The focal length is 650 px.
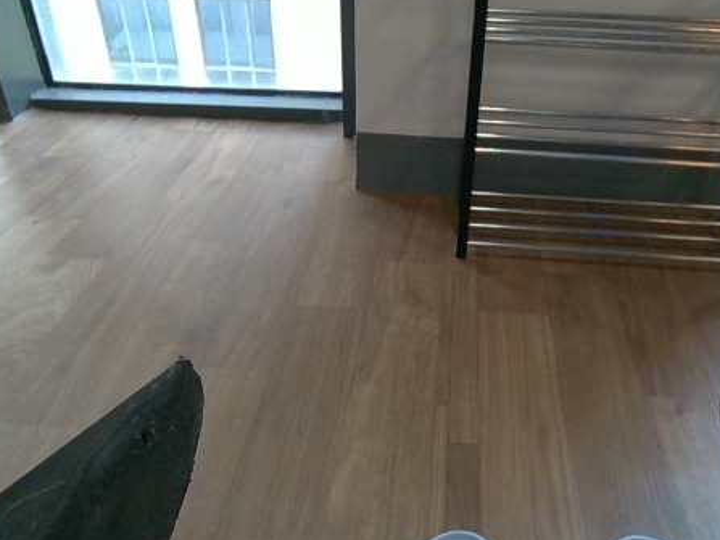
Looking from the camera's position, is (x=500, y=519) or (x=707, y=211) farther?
(x=707, y=211)

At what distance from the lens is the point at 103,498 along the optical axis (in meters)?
0.075

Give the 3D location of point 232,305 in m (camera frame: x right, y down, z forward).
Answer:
(-0.184, 0.051, 0.955)

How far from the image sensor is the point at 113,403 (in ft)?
2.637

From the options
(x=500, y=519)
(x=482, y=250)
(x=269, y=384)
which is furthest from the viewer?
(x=482, y=250)

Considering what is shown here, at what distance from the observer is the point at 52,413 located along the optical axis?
79.6cm

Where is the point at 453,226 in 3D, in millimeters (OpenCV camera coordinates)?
(166, -77, 1131)

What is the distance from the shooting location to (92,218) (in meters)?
1.187

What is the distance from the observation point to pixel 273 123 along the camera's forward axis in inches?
61.18

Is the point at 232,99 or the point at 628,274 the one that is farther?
the point at 232,99

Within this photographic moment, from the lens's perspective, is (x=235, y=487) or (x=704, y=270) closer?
(x=235, y=487)

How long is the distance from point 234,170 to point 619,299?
0.801 metres

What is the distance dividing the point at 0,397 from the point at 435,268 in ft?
2.026

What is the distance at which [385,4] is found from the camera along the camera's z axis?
103.3 cm

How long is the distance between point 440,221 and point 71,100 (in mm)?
1071

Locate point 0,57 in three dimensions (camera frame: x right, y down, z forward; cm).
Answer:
(-87.5, -52.0, 159.4)

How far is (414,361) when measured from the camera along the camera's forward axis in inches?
33.25

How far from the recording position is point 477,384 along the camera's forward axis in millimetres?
809

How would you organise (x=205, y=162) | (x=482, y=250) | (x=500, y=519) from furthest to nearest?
(x=205, y=162)
(x=482, y=250)
(x=500, y=519)

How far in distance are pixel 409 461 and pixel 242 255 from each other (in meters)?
0.487

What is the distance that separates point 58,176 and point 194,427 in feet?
4.563

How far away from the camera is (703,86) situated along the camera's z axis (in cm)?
103.3

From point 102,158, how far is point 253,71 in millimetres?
486
